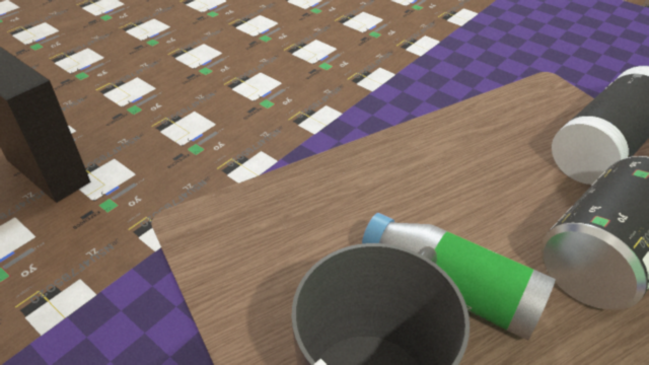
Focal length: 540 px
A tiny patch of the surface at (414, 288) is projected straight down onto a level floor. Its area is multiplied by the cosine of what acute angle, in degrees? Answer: 88 deg.
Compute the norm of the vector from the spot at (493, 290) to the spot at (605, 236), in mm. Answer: 83 millimetres.
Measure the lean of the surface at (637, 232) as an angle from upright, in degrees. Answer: 70 deg.
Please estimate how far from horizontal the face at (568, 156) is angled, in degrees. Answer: 90 deg.
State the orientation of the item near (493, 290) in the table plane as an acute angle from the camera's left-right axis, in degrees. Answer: 32 deg.
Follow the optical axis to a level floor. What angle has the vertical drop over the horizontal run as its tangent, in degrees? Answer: 44 deg.
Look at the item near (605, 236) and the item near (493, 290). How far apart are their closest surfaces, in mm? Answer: 19 millimetres.
